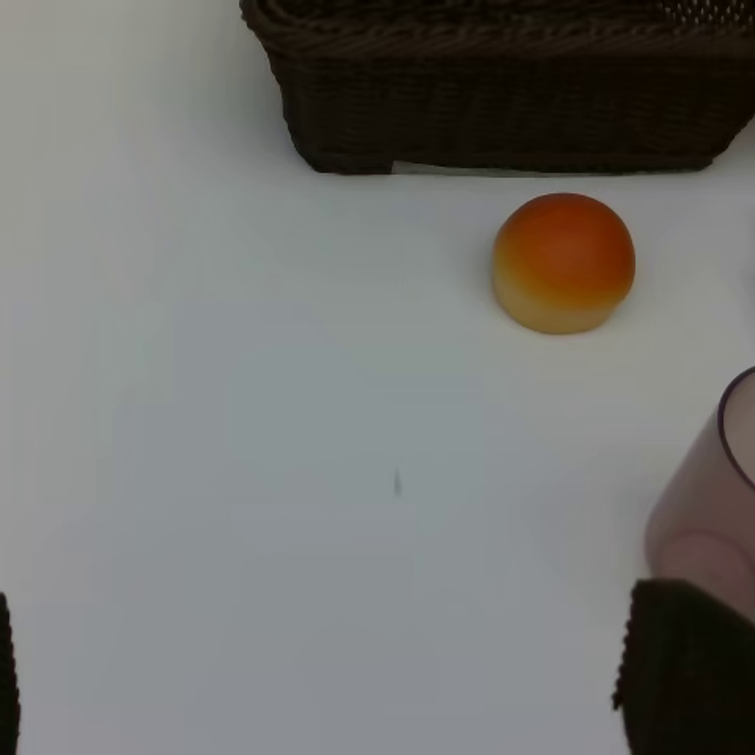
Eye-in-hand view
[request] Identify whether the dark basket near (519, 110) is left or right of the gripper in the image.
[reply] right
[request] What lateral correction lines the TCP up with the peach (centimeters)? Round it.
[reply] 12 right
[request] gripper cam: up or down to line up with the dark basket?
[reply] up
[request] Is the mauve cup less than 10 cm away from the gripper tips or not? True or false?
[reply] False
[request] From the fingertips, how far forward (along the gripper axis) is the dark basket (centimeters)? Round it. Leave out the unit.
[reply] 39
